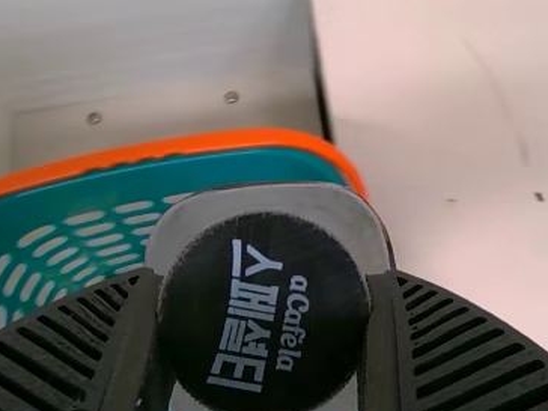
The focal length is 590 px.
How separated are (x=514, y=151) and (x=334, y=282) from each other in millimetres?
332

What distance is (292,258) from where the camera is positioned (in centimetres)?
10.7

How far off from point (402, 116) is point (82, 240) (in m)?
0.25

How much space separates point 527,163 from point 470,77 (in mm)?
76

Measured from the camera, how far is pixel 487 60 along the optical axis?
16.66 inches

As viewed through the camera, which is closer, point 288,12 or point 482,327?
point 482,327

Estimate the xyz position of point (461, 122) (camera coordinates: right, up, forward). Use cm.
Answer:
(13.2, 5.8, 40.8)

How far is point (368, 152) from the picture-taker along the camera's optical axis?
40.6 centimetres

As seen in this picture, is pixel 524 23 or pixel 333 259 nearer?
pixel 333 259

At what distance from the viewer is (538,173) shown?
389 mm

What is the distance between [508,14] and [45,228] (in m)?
0.37

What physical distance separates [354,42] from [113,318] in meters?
0.37

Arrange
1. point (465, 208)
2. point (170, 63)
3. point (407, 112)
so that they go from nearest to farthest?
point (465, 208)
point (407, 112)
point (170, 63)

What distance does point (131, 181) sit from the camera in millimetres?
389

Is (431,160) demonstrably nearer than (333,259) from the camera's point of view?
No

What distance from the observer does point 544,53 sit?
1.382 ft

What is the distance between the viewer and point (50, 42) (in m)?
0.53

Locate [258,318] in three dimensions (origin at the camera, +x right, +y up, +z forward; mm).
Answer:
(-3, -21, 107)

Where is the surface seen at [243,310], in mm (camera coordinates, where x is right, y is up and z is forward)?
(-6, -19, 107)

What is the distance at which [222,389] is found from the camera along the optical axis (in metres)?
0.11

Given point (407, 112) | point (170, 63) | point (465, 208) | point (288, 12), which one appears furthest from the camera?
point (170, 63)

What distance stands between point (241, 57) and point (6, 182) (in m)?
0.27

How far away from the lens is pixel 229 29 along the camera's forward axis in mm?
531
